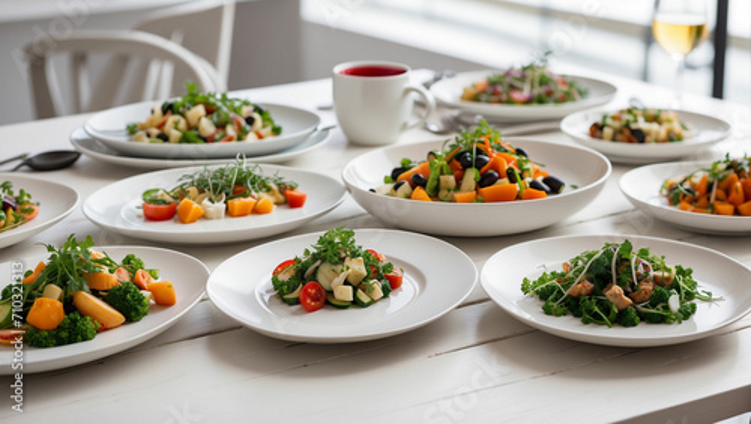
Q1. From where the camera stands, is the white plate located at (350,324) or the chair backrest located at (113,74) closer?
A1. the white plate

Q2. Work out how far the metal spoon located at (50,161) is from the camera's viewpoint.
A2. 1.66 meters

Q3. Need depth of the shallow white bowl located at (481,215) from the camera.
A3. 1.34 meters

